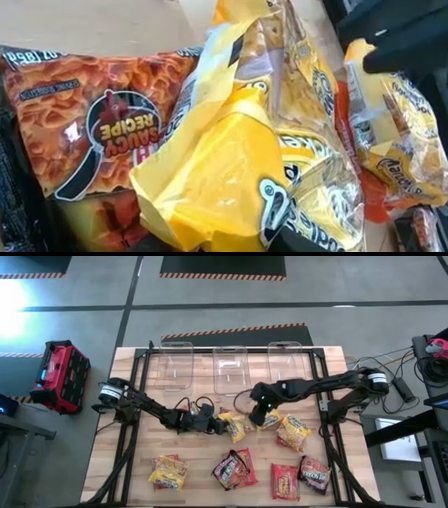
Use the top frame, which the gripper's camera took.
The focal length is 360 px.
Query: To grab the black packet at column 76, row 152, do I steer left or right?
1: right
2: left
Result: 2
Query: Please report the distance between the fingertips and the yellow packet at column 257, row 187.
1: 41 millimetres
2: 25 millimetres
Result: 2
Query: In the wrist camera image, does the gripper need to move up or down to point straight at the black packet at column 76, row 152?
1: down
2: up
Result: 2
